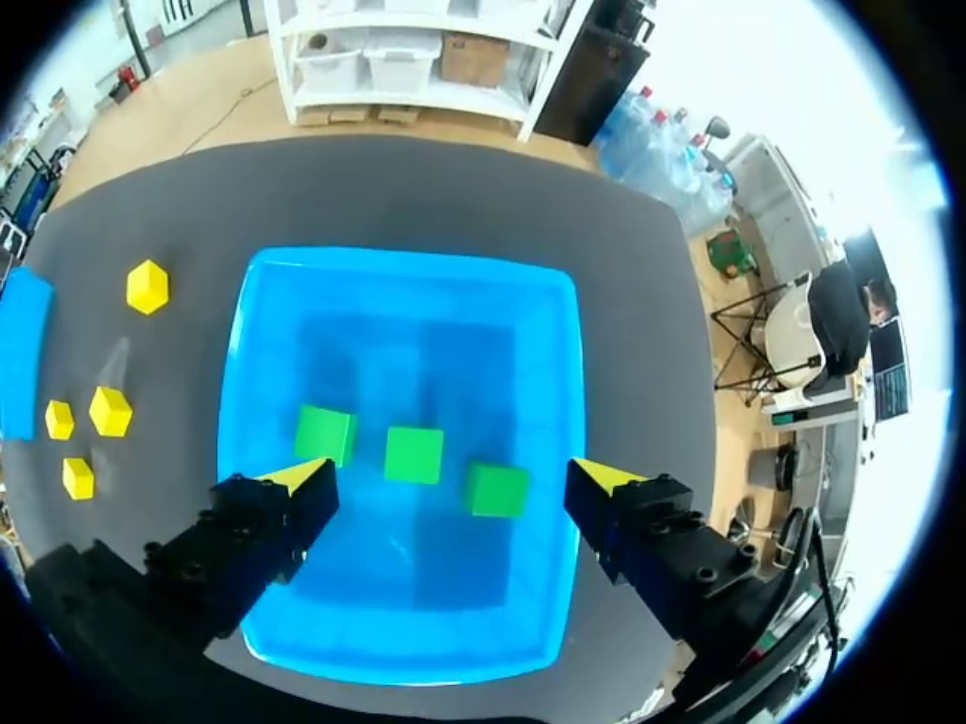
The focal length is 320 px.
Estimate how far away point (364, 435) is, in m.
0.19
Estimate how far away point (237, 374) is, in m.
0.12
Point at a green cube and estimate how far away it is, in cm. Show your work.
Location: (414, 448)
Endpoints: (387, 452), (441, 457)
Size in pixels = √((441 − 387)² + (457 − 452)²) = 54 px
Actual size ≈ 2.9 cm
Distance from the camera = focal length × actual size ÷ size in pixels = 320 × 2.9 ÷ 54 = 17.2 cm
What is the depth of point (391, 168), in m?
0.24
